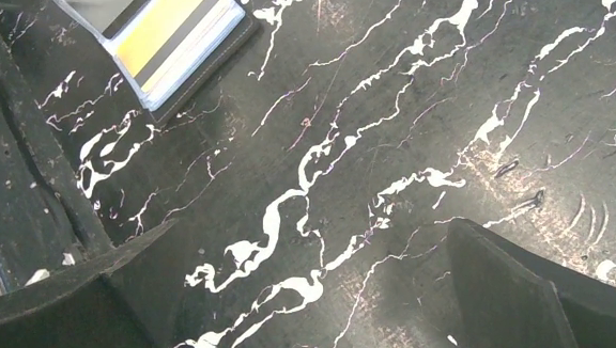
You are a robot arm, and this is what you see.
Input: How much further from the camera does the surface at 138,139 appear to be than the surface at 400,103?
(A) 14 cm
(B) 7 cm
(C) 30 cm
Output: B
Input: Find the real distance, not the image one, between the surface at 396,5 and the surface at 138,139.
(A) 42 cm
(B) 20 cm
Output: B
Input: distance camera the surface at 208,337
(A) 29 cm
(B) 20 cm
Output: A
Input: Estimate how far the surface at 407,40 lies from the surface at 62,154 in the physical scene.
(A) 13 cm
(B) 28 cm
Output: B
Input: Depth to the surface at 62,154, please.
(A) 181 cm
(B) 37 cm
(C) 63 cm
(D) 107 cm
Output: B
Input: How far does the camera sit from the surface at 407,40?
(A) 28 cm
(B) 15 cm
Output: A
Input: How far into the scene is the surface at 396,5, counting from the camera?
(A) 60 cm
(B) 28 cm
(C) 41 cm
(D) 86 cm
Output: B
Input: Quick one: depth of the surface at 272,46?
(A) 102 cm
(B) 46 cm
(C) 69 cm
(D) 31 cm
Output: D
